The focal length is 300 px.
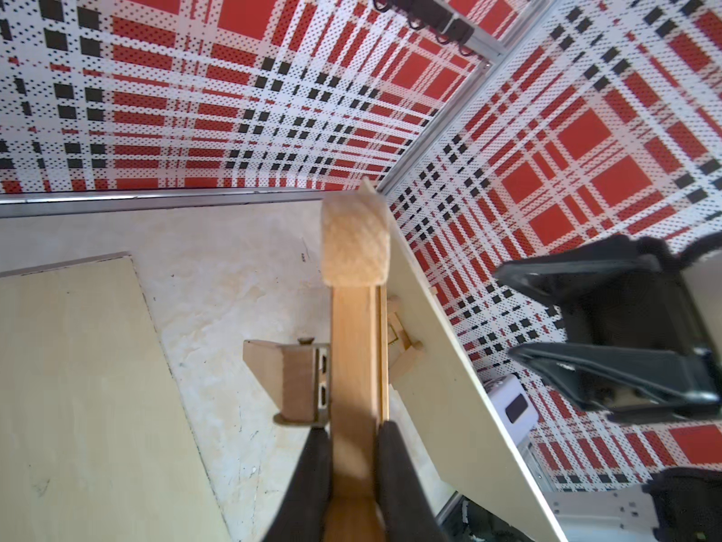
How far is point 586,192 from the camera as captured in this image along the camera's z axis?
25.74 inches

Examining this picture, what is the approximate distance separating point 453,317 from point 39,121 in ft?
3.121

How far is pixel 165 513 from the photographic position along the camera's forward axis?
14.93 inches

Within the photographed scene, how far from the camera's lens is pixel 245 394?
49.9 centimetres

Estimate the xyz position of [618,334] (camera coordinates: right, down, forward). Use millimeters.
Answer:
(165, 38, 202)

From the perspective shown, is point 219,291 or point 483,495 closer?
point 483,495

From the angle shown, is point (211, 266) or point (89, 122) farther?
point (211, 266)

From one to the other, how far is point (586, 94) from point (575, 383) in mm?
674

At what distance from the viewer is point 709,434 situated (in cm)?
59.1

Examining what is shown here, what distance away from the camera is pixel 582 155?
25.58 inches

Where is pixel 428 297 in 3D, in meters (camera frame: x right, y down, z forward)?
(0.079, 0.030, 0.365)

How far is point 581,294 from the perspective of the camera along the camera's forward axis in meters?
0.219

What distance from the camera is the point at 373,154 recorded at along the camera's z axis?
857 millimetres

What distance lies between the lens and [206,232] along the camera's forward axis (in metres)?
0.587

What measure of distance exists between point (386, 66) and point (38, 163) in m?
0.611

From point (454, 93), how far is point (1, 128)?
85.0 cm

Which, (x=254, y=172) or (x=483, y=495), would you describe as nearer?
(x=483, y=495)
